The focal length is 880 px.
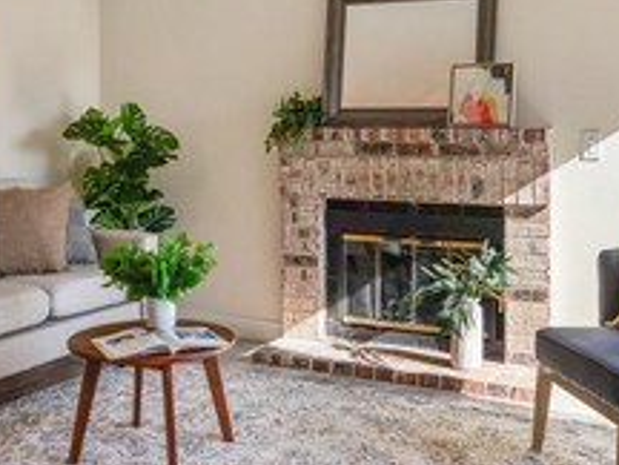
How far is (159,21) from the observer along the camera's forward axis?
5305mm

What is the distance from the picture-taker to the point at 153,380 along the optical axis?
4324 millimetres

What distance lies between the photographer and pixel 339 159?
4661 mm

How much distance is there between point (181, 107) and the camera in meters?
5.28

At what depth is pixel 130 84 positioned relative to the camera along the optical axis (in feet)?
17.9

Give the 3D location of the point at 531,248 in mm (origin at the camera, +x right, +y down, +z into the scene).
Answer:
(1068, 65, 4312)

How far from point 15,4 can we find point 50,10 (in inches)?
10.7

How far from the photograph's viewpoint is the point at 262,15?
16.4 ft

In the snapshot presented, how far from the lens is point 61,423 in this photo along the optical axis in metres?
3.67

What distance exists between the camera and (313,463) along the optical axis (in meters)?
3.31

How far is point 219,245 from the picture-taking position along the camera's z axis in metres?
5.23

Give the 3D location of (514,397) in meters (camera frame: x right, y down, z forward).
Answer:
(0.92, 0.73, 4.08)

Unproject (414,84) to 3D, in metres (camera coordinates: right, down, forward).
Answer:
(0.54, -0.78, 4.57)

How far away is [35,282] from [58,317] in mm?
190

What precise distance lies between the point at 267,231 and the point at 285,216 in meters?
0.28

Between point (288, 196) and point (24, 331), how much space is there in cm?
159
